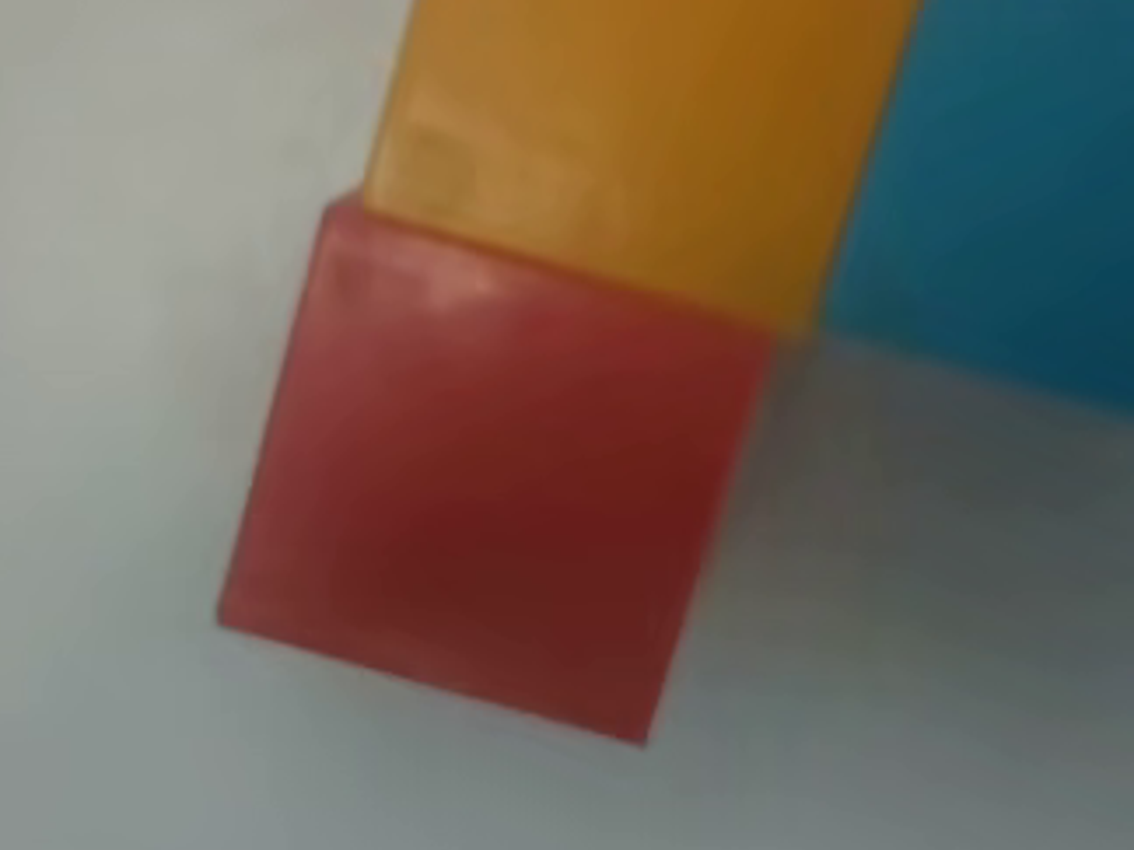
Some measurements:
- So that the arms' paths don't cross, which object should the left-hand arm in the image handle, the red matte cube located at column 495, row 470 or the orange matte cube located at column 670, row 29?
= the red matte cube
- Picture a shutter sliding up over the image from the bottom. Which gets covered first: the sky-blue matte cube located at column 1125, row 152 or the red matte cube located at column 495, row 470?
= the red matte cube
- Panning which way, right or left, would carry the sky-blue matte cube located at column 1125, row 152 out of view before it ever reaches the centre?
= left
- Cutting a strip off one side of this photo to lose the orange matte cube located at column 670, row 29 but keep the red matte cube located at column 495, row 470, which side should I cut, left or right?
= right
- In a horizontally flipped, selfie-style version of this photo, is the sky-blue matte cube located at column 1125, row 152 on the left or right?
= left
